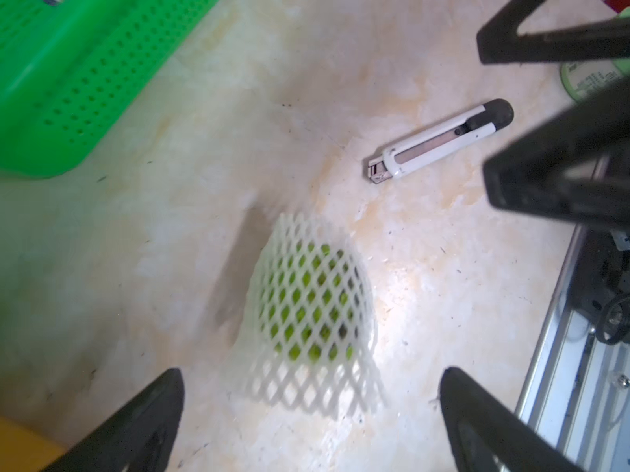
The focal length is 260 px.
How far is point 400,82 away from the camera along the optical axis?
0.254 meters

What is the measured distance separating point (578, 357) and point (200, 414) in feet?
1.033

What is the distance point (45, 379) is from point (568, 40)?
1.088 ft

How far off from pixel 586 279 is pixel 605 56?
208mm

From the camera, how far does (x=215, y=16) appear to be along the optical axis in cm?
23.2

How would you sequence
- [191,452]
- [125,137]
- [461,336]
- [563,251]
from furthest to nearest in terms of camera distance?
[563,251] → [461,336] → [125,137] → [191,452]

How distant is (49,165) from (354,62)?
24.8 centimetres

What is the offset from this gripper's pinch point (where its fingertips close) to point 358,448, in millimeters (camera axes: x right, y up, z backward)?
(33, -94, -99)

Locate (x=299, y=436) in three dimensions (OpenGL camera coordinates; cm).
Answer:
(-1.1, -13.2, -18.9)

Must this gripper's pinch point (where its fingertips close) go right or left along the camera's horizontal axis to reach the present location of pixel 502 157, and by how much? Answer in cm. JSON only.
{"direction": "right", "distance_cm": 4.8}

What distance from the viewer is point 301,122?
229 mm

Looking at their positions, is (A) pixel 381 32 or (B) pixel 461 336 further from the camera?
(A) pixel 381 32

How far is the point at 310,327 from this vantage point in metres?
0.153

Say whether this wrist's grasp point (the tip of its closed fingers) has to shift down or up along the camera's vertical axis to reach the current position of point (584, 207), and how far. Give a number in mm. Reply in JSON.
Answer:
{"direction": "up", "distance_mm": 56}

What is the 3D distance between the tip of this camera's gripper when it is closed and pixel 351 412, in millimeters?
121

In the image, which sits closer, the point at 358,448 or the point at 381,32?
the point at 358,448

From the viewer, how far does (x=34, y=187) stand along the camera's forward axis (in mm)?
184

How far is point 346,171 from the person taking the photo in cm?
22.9

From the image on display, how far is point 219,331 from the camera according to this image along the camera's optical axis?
190 mm

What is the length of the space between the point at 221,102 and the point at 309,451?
25.9 centimetres

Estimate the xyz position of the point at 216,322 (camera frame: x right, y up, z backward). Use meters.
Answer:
(-0.071, -0.058, -0.191)

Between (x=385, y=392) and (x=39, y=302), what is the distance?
0.815 ft

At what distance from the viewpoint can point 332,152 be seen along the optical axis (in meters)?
0.230

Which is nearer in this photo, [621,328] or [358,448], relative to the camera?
[358,448]

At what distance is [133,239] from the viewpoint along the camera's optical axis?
0.190 metres

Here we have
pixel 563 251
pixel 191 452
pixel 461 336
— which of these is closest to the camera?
pixel 191 452

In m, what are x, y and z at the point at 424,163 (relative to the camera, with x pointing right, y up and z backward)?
(0.096, 0.060, -0.233)
